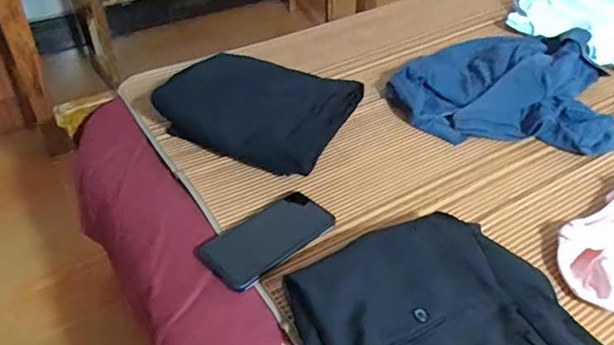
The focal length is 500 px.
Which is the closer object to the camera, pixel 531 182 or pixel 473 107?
pixel 531 182

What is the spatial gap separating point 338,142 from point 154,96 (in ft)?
0.963

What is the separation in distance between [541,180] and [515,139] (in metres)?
0.086

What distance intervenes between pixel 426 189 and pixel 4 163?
1290 millimetres

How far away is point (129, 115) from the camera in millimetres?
801

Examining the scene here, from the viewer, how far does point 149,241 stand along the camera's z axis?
621mm

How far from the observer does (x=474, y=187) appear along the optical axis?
68.8 centimetres

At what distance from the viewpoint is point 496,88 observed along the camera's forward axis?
31.88 inches

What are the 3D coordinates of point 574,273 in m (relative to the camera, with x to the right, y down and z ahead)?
(0.301, 0.113, 0.582)

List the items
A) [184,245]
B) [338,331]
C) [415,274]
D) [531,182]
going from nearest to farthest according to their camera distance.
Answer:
[338,331], [415,274], [184,245], [531,182]

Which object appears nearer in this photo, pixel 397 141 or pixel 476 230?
pixel 476 230

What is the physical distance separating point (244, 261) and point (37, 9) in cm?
172.6

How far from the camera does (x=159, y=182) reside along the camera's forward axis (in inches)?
27.30

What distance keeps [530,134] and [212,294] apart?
51.9 cm

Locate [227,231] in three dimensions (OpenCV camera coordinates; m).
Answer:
(-0.097, 0.071, 0.612)

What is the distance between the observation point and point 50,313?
1.052 metres

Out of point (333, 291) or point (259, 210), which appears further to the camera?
point (259, 210)

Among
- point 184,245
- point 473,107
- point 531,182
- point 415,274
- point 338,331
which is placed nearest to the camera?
point 338,331

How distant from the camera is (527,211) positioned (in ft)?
2.164

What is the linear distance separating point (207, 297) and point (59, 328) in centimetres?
65.0

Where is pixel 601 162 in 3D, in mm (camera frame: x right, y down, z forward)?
(415, -14, 726)

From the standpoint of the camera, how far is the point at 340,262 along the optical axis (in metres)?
0.534

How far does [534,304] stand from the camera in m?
0.525
